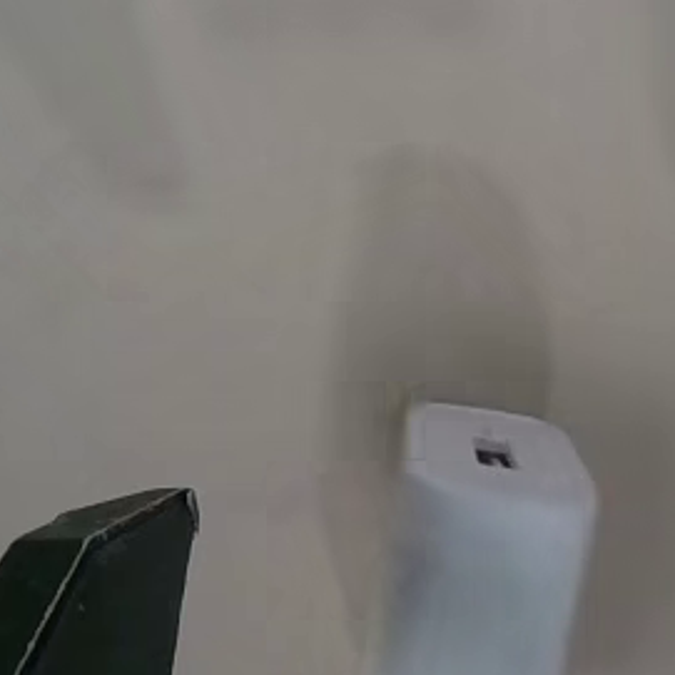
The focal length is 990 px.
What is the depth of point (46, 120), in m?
0.14
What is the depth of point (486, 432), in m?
0.12
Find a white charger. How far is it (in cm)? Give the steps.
Location: (479, 621)
Edges: (385, 615), (570, 641)
Size in pixels = sqrt((570 - 385)**2 + (641 - 615)**2) = 187 px
Physical size ~ 2.3 cm
Depth = focal length * physical size / size in pixels = 990 * 2.3 / 187 = 12.2 cm
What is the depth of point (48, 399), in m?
0.15
